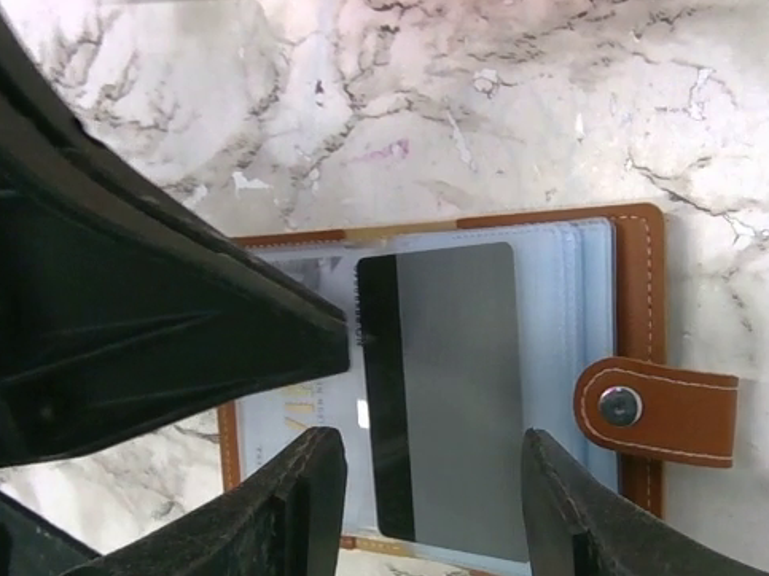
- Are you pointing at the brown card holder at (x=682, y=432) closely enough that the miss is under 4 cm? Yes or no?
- No.
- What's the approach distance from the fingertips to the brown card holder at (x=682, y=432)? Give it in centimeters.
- 0.6 cm.
